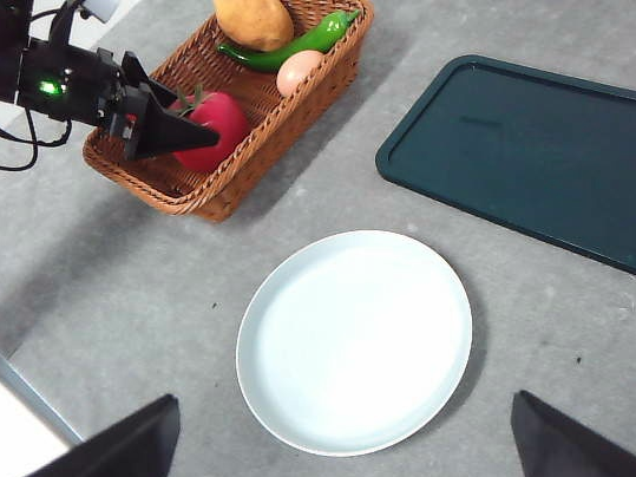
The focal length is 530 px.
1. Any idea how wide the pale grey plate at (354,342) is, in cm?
Looks like 18.4 centimetres.
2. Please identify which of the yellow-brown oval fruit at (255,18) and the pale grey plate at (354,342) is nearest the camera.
It looks like the pale grey plate is nearer.
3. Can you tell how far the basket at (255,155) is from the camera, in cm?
It's about 50.0 centimetres away.
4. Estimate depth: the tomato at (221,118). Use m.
I'd say 0.501 metres.
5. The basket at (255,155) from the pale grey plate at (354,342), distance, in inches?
Around 8.2 inches.
